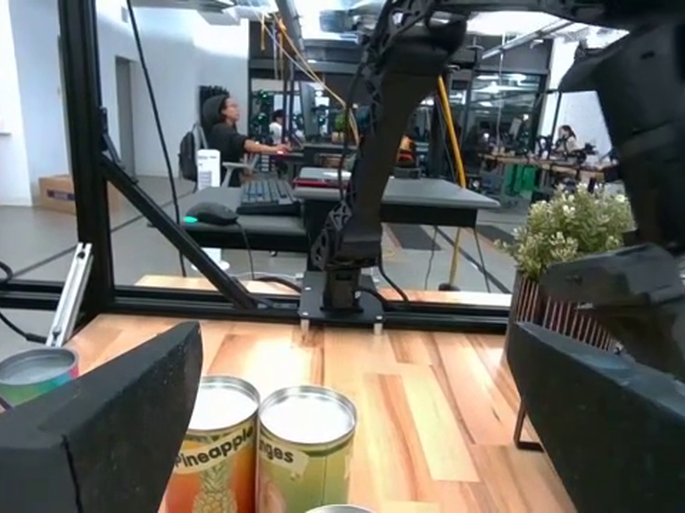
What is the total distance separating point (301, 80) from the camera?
427.3 cm

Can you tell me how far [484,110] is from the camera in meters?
4.489

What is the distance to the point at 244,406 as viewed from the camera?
1.041 ft

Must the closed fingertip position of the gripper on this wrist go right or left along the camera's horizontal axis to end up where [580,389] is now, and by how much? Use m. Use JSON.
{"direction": "right", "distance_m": 0.037}

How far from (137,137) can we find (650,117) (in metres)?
5.200

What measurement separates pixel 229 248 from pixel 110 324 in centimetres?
39.1

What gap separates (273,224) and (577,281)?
32.52 inches

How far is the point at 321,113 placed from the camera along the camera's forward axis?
14.020 ft

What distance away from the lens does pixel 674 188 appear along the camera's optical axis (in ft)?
0.813

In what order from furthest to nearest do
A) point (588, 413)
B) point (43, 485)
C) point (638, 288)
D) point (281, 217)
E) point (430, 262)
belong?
point (430, 262)
point (281, 217)
point (638, 288)
point (588, 413)
point (43, 485)

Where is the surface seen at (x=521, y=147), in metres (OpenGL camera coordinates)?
(1.735, 1.063, -4.568)

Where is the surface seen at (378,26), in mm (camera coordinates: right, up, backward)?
(38, 242, -486)

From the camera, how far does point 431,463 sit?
1.373 feet

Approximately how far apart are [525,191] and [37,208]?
16.284 ft

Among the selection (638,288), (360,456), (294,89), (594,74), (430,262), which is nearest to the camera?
(638,288)

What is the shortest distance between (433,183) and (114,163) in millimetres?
906

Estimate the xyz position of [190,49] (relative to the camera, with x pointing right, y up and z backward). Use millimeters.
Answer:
(-1544, 2105, -4588)

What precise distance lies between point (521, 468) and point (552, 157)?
4557 millimetres

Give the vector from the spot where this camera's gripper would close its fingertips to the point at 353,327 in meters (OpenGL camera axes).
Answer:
(0.009, -0.084, -0.568)

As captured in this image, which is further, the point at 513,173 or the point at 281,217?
the point at 513,173

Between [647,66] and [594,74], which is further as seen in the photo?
[594,74]

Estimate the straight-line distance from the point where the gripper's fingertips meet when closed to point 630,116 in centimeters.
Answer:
23.5

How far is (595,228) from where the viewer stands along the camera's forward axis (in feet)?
1.770

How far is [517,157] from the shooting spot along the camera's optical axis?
4454 millimetres

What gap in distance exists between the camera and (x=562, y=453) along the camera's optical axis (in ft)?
0.293

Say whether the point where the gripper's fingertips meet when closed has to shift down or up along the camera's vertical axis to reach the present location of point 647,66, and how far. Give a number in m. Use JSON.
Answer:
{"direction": "up", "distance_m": 0.120}

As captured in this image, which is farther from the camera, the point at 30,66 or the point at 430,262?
the point at 30,66
